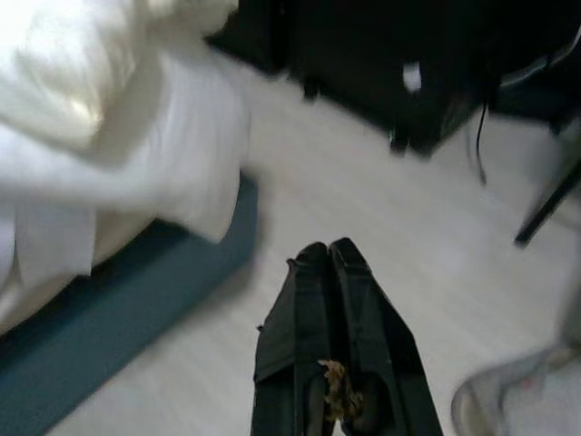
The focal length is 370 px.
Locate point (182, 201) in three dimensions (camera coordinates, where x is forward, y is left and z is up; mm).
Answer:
(315, 91, 11)

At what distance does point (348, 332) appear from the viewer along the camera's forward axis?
68mm

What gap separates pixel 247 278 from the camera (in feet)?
2.259

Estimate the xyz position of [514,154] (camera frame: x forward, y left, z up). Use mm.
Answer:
(911, -558, 147)

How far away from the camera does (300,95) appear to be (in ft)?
3.417

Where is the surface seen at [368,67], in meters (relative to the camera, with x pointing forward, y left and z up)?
(0.838, -0.179, 0.333)

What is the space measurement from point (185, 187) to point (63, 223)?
0.305 feet

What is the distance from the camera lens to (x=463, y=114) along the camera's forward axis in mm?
899

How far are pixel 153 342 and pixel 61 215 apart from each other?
40.6cm

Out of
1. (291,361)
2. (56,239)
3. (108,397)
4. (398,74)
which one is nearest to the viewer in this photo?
(291,361)

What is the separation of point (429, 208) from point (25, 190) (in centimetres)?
75.8

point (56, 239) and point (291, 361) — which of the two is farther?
point (56, 239)

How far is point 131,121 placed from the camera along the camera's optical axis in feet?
0.817

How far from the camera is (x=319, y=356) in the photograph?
6.5 centimetres

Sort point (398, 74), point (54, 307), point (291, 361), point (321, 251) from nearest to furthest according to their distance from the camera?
point (291, 361)
point (321, 251)
point (54, 307)
point (398, 74)

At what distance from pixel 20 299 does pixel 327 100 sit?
861 mm

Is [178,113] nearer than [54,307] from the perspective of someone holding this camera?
Yes

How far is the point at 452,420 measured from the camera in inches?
20.70

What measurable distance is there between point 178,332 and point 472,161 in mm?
766

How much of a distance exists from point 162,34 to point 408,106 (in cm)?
67.3

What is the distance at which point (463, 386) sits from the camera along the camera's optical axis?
0.551 metres

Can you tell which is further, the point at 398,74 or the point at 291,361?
the point at 398,74

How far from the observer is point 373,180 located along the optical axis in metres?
0.857
